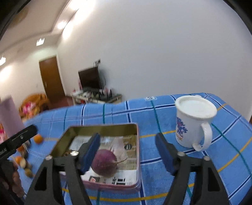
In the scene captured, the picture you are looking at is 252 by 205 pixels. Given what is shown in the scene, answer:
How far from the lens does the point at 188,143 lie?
178 millimetres

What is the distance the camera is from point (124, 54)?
1.263 meters

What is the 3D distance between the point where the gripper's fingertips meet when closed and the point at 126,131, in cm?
11.7

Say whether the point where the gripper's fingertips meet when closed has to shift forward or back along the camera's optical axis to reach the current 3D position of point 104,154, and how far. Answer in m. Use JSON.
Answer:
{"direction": "forward", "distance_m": 0.023}

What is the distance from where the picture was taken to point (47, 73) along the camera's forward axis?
2.957 m

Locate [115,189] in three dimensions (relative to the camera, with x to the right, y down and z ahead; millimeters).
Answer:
(-17, 120, 106)

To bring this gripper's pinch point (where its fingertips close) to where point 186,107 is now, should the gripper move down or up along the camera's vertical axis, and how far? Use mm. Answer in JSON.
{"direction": "up", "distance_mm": 39}

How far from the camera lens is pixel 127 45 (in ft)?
3.817

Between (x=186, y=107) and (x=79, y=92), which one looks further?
(x=79, y=92)

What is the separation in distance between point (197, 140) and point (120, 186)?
17.9cm

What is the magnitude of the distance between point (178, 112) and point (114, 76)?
154.2 cm

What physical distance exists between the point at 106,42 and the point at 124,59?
0.514 meters

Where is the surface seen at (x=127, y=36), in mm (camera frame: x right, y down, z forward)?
(14, -1019, 1081)

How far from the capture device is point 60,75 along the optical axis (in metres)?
3.460

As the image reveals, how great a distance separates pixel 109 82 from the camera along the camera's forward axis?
5.588ft

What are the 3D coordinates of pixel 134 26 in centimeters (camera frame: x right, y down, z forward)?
(10.3, -110.6, 94.6)

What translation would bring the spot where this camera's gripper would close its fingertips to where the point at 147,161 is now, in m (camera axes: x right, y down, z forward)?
(0.042, 0.075, 0.050)

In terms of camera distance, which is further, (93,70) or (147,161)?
(93,70)

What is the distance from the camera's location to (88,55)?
69.29 inches

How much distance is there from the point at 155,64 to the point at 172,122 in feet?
3.370

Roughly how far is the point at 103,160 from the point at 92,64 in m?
2.056

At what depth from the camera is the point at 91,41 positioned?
5.030ft

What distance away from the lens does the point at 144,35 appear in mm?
959

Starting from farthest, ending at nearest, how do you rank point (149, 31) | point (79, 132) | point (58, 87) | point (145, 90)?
point (58, 87) > point (145, 90) > point (149, 31) > point (79, 132)

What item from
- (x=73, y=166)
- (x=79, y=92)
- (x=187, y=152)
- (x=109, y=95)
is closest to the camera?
(x=73, y=166)

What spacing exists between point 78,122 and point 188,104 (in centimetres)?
32.5

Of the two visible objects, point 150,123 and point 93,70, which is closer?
point 150,123
